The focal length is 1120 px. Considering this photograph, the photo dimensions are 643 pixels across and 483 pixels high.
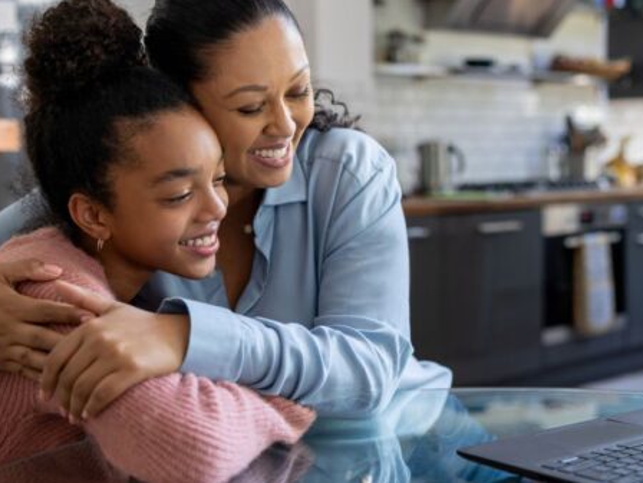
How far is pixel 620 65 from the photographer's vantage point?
259 inches

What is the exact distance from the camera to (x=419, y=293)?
4.82m

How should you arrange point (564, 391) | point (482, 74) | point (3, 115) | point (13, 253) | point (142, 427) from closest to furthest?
1. point (142, 427)
2. point (13, 253)
3. point (564, 391)
4. point (3, 115)
5. point (482, 74)

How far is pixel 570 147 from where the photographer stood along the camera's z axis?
6.54m

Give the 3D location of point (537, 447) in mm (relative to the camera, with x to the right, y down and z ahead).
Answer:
(231, 220, 1194)

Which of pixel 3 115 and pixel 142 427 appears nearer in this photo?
pixel 142 427

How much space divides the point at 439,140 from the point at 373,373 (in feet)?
15.4

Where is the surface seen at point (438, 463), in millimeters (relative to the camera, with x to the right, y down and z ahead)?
(131, 248, 1259)

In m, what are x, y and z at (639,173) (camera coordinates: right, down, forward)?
(1.93, -0.41, 6.69)

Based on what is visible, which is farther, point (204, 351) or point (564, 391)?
point (564, 391)

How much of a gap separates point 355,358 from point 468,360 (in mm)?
3695

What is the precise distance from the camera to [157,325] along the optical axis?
3.89ft

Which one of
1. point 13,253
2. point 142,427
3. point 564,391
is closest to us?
point 142,427

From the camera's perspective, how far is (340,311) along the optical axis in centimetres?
151

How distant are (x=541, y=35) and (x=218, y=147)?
522cm

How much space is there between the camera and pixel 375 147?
5.66 ft

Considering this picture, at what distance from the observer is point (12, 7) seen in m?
3.60

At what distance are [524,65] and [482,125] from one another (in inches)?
16.6

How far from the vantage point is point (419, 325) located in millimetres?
4823

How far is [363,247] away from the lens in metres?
1.56

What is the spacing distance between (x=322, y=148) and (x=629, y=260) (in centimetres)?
434

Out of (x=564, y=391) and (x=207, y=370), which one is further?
(x=564, y=391)

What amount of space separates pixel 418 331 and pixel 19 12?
85.0 inches
